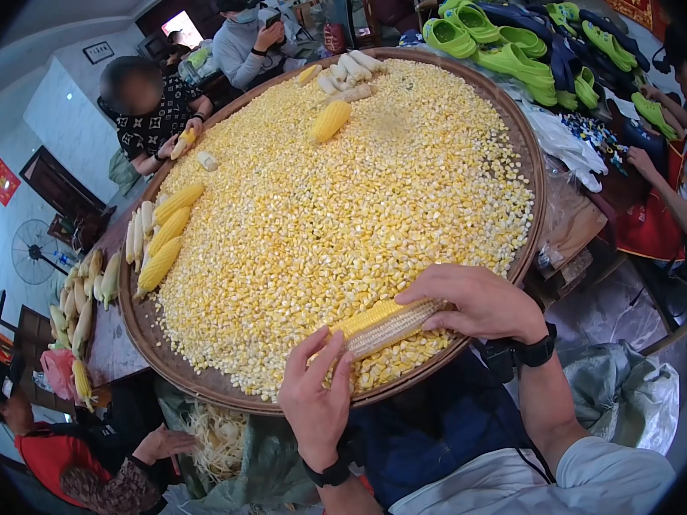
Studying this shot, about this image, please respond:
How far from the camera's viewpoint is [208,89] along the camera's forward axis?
1.564m

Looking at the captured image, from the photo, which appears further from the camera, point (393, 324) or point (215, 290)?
point (215, 290)

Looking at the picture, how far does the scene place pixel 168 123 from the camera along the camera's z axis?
2.908 ft

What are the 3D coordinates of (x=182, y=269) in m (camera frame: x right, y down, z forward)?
(-0.405, 0.031, 0.578)

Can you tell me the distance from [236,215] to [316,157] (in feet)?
0.779

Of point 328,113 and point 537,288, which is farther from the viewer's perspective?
point 328,113

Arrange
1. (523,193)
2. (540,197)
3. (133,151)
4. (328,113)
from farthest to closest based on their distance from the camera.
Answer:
1. (133,151)
2. (328,113)
3. (523,193)
4. (540,197)

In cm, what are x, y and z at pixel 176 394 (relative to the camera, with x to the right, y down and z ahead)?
(-58.1, 48.1, 69.1)

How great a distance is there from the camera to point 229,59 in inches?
34.56

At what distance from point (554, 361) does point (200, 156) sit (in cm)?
104.0

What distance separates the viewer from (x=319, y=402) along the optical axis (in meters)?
0.265

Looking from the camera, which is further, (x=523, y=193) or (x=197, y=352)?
(x=197, y=352)

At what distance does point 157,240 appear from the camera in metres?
0.621

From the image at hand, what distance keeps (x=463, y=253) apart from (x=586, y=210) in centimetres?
33.2

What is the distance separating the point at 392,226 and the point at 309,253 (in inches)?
6.18

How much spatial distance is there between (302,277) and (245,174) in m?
0.382

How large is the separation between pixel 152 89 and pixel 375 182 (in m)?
1.099

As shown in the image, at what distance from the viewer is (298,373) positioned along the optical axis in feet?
0.956

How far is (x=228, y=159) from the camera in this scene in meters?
0.732

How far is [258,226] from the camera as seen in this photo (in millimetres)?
540

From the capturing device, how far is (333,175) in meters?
0.544

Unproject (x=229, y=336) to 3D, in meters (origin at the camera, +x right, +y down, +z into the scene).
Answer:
(-0.212, 0.148, 0.444)

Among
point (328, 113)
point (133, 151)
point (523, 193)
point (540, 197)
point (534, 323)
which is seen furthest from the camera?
point (133, 151)
